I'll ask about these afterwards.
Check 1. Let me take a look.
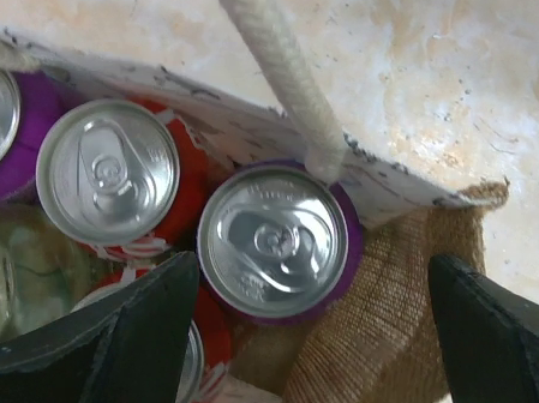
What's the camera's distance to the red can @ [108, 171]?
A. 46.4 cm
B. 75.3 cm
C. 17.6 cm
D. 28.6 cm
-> C.
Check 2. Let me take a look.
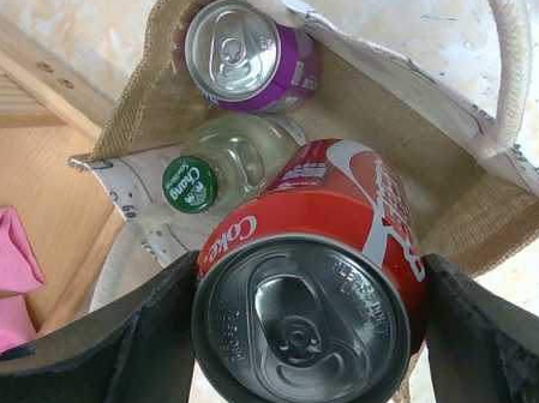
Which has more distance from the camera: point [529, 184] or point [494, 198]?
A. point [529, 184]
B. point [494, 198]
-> B.
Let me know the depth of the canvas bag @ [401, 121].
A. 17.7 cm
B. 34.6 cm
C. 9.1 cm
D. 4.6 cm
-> B.
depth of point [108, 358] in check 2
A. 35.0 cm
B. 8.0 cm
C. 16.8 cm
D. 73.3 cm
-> B.
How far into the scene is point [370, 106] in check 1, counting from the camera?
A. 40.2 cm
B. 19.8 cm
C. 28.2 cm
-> C.
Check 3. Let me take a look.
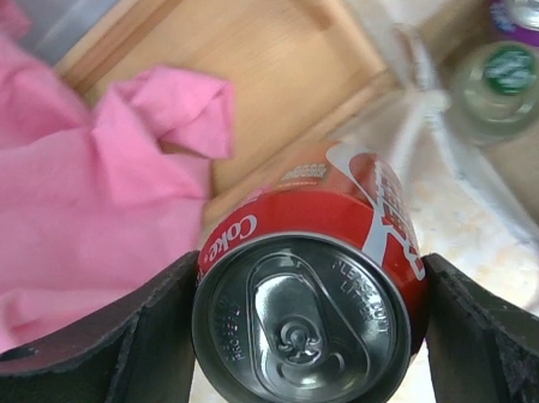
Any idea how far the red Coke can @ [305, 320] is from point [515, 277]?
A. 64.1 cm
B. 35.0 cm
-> B.
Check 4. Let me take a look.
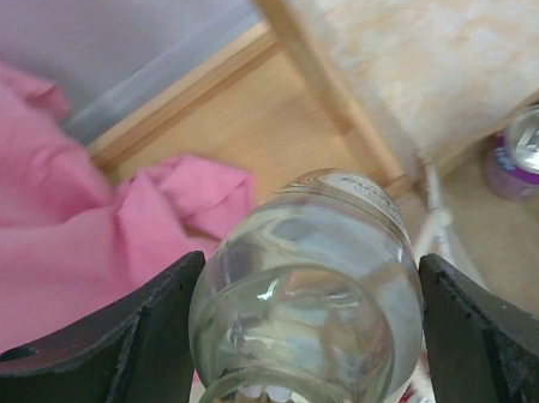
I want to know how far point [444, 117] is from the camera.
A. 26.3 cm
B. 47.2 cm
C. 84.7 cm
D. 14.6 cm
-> B.
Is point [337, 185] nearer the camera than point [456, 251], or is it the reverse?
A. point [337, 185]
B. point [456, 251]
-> A.
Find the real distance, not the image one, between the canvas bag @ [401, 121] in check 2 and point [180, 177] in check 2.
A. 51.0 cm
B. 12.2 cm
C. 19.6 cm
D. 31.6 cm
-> C.
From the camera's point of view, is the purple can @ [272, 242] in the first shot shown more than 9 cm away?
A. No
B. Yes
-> B.
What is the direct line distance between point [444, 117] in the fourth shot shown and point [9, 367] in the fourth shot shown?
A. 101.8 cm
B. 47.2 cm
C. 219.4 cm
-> B.
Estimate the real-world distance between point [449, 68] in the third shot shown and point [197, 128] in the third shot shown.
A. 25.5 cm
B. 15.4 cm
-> A.
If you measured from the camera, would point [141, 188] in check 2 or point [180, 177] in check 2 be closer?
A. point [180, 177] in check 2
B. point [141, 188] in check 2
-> A.
